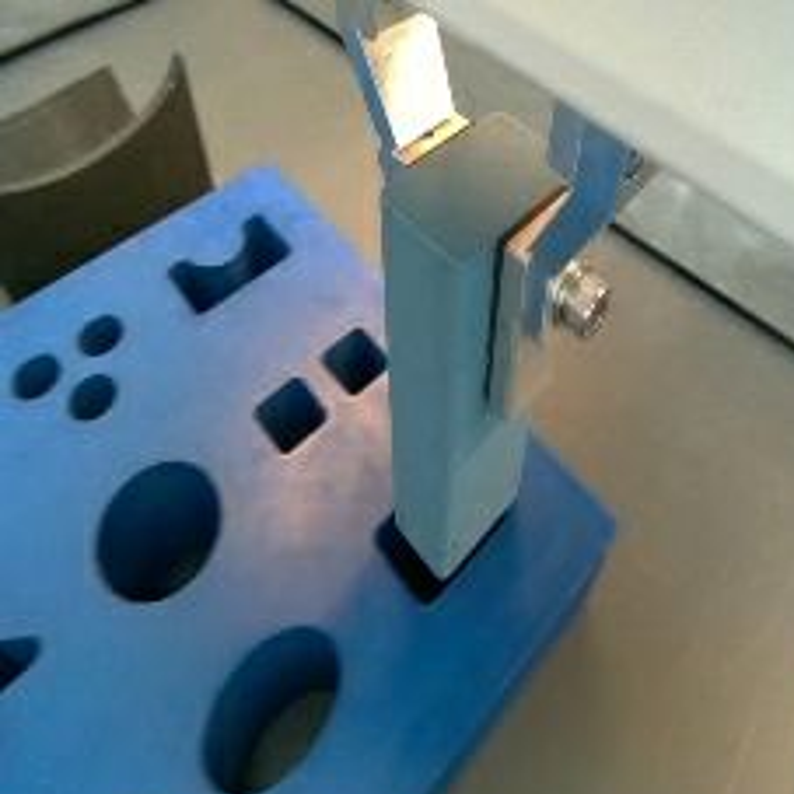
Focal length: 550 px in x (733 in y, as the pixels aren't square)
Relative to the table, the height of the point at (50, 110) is 3.3 centimeters.
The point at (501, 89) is 2.2 centimeters above the table.
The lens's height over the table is 22.0 centimeters.
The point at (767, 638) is 0.0 centimeters above the table.
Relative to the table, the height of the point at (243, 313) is 5.0 centimeters.
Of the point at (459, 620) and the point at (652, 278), the point at (652, 278) is lower.
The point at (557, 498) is 4.9 centimeters above the table.
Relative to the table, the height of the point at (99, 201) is 4.1 centimeters.
